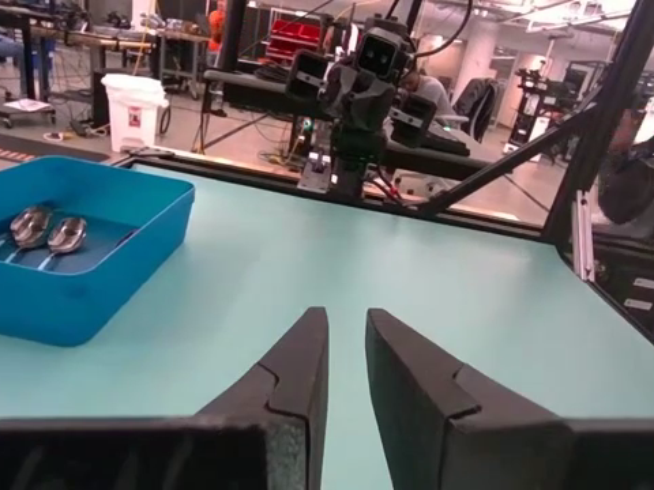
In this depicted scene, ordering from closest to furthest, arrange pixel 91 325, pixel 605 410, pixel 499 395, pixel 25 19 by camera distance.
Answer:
pixel 499 395 → pixel 91 325 → pixel 605 410 → pixel 25 19

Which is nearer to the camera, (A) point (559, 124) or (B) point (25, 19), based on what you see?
(A) point (559, 124)

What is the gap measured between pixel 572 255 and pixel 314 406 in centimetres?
76.6

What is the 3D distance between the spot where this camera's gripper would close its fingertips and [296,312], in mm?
320

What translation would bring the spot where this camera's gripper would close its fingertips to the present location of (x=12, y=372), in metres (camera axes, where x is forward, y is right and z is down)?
(0.177, -0.218, 0.066)

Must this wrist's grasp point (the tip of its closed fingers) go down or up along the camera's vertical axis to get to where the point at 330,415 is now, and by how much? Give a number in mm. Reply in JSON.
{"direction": "down", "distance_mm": 101}

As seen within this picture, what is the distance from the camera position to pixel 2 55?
3.949 m

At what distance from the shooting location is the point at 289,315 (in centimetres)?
41.7

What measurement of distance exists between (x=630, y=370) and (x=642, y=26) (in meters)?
0.496

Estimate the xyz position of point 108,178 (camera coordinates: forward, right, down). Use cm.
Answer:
(51.6, -26.2, -7.9)

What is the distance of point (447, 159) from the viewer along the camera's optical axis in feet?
3.546

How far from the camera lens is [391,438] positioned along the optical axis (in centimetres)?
8.4

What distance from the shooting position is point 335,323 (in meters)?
0.420

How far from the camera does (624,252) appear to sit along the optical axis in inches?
29.75

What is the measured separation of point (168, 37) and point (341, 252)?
17.279 feet

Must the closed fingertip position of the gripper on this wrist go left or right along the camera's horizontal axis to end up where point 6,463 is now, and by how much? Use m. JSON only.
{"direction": "left", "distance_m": 0.031}

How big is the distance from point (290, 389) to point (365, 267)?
483 millimetres

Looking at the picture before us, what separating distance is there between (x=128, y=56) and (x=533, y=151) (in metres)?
5.144

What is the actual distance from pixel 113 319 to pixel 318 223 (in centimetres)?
34.2

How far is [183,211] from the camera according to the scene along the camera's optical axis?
0.482 m

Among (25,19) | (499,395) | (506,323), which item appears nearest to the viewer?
(499,395)

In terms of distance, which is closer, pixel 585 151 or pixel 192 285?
pixel 192 285

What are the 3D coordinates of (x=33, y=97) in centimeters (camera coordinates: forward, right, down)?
(416.8, -287.6, -144.7)

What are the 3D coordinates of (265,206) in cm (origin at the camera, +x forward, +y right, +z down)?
(67.6, -9.6, -5.9)

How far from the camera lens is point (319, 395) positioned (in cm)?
6.9

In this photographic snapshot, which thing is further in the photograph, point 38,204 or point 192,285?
point 38,204

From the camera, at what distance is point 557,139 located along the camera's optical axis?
70.2 cm
